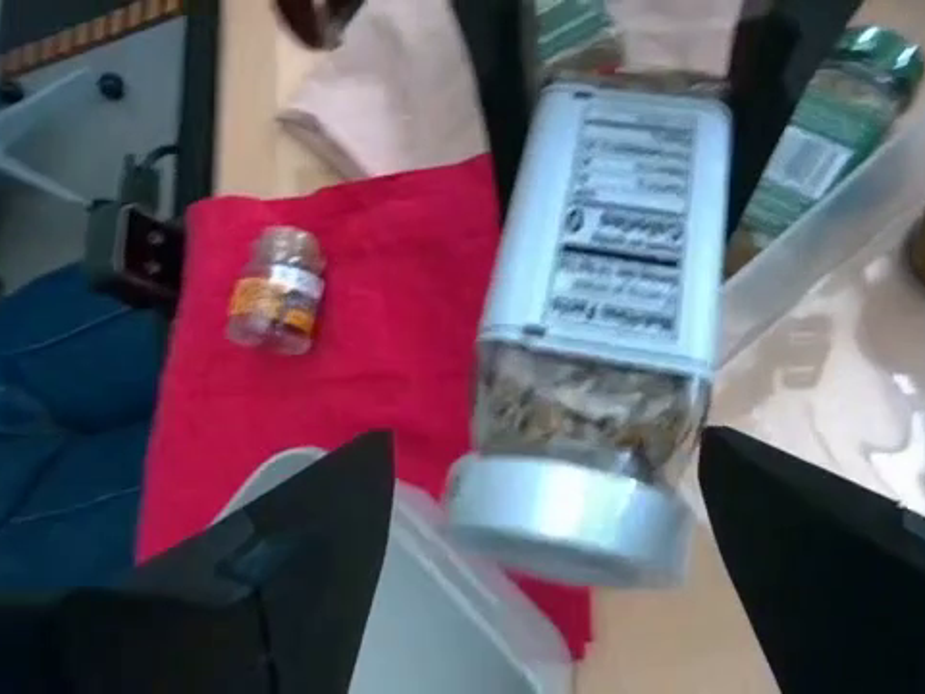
- fingertip-to-label @ (617, 272) distance: 34 millimetres
- the cap @ (565, 521) alignment move from the gripper's centerline: 1 millimetre to the right; 2 millimetres down
- the cap @ (565, 521) z-depth: 94 millimetres
